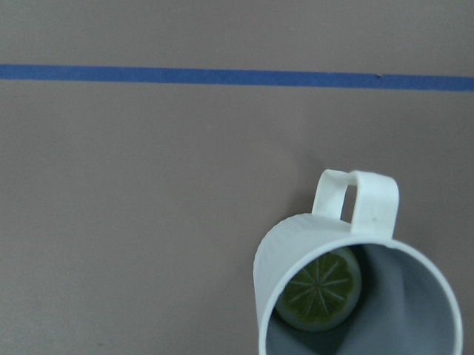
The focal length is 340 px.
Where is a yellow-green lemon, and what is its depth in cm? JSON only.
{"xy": [320, 288], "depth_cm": 21.7}
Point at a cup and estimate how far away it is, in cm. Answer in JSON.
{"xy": [371, 204], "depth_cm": 14.6}
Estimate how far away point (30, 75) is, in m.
0.227
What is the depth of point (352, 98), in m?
0.229
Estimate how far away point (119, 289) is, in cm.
23.3
